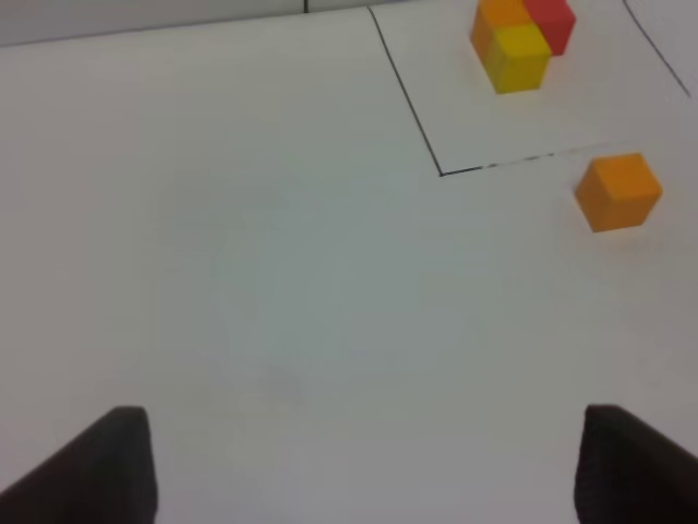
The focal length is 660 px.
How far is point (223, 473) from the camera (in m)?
0.393
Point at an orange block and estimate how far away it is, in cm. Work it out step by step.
Position in the image: (618, 190)
Opposite edges: (613, 156), (624, 227)
Apparent size = √((624 - 613)² + (227 - 156)²) = 72 px
Physical size ≈ 5.2 cm
Distance = focal length × physical size / apparent size = 660 × 5.2 / 72 = 47.7 cm
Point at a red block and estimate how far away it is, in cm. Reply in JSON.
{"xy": [553, 16], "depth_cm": 56.7}
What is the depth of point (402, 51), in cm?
60.3
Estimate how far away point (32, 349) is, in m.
0.441
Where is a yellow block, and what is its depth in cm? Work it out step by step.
Position in the image: (519, 54)
Opposite edges: (484, 63), (551, 53)
Apparent size = √((551 - 484)² + (63 - 53)²) = 68 px
Physical size ≈ 5.8 cm
Distance = focal length × physical size / apparent size = 660 × 5.8 / 68 = 56.3 cm
